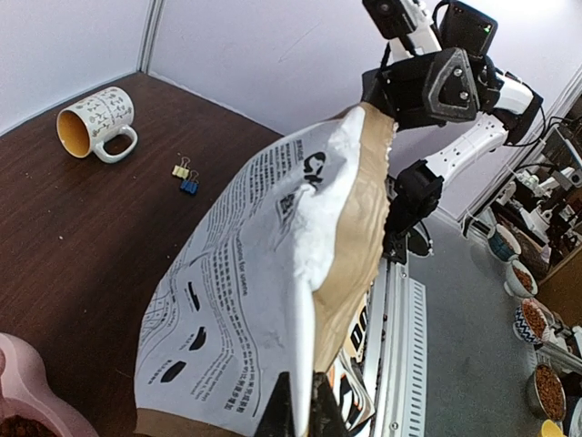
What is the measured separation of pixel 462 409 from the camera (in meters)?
0.369

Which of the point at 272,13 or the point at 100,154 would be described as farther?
the point at 272,13

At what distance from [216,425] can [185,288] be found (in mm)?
100

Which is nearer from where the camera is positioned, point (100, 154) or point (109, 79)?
point (100, 154)

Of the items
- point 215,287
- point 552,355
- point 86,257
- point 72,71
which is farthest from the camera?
point 552,355

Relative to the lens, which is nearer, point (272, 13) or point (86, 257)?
point (86, 257)

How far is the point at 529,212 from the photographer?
1.091 metres

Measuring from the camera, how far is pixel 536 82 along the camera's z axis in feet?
1.688

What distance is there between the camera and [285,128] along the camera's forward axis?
2.488 ft

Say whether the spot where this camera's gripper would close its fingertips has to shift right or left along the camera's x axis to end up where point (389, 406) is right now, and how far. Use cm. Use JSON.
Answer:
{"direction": "right", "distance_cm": 11.7}

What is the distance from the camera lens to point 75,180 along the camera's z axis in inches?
15.04

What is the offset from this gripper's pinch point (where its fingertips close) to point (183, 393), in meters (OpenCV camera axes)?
(-0.051, 0.019, 0.020)

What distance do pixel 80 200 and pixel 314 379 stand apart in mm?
432

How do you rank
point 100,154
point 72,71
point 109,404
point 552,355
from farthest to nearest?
point 552,355 → point 72,71 → point 100,154 → point 109,404

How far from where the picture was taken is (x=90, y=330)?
26.5cm

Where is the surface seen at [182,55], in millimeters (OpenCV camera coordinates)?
(-314, -464, 696)

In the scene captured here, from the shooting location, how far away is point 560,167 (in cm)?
59.2

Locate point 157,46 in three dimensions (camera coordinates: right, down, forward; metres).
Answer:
(-0.394, -0.503, 0.692)

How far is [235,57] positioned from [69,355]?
714mm

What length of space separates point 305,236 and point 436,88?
159 mm

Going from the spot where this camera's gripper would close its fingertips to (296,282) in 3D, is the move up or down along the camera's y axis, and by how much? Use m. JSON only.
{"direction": "up", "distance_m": 0.034}

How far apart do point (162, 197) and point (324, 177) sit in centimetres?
36.0

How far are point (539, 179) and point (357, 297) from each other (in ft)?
4.340

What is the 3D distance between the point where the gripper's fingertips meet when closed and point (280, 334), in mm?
22

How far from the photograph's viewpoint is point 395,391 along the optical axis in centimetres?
36.0

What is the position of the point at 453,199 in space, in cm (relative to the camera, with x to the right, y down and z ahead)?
(41.7, -7.5, 75.6)

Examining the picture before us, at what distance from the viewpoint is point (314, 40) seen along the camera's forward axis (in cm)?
61.5
